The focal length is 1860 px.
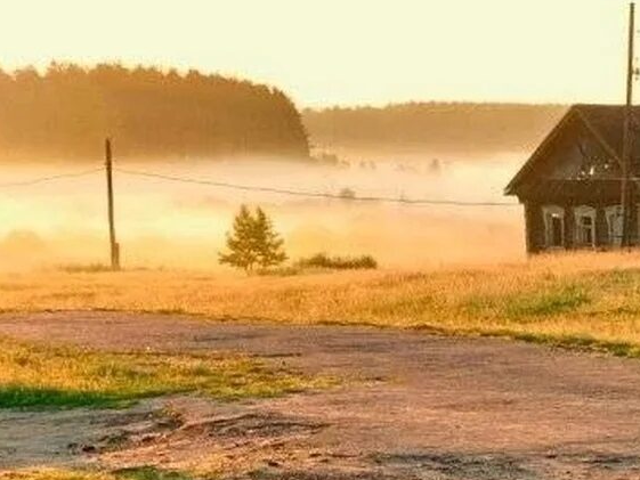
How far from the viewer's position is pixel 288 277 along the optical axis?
59569 mm

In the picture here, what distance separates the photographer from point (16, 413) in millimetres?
21144

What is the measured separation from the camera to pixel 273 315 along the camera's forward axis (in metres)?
37.9

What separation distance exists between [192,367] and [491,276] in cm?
2003

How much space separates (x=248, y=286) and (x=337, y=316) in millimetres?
16035

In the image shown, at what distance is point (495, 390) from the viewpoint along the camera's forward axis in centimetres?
2062

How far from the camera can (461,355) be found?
25.7 meters

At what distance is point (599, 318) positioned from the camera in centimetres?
3310

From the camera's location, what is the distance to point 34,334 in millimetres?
34376

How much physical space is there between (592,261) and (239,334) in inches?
715

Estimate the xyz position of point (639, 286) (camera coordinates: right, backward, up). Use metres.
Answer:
(6.50, -37.66, -0.96)

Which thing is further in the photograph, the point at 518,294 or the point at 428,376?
the point at 518,294

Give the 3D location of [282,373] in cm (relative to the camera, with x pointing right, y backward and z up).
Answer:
(-48, -2439, -173)

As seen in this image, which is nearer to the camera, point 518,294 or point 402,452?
point 402,452

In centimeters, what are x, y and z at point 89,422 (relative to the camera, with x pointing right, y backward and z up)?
(-239, -1970, -190)

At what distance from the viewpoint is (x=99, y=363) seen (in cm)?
2652

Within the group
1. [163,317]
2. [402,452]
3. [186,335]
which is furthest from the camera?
[163,317]

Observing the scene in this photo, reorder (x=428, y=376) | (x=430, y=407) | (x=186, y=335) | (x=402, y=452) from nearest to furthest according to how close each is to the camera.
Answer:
(x=402, y=452)
(x=430, y=407)
(x=428, y=376)
(x=186, y=335)

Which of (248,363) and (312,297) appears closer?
(248,363)

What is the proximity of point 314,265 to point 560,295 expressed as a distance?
37.5 meters

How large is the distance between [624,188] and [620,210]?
5.23m

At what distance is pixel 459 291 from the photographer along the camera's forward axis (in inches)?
1575

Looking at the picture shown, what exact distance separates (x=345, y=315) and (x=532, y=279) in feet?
20.6
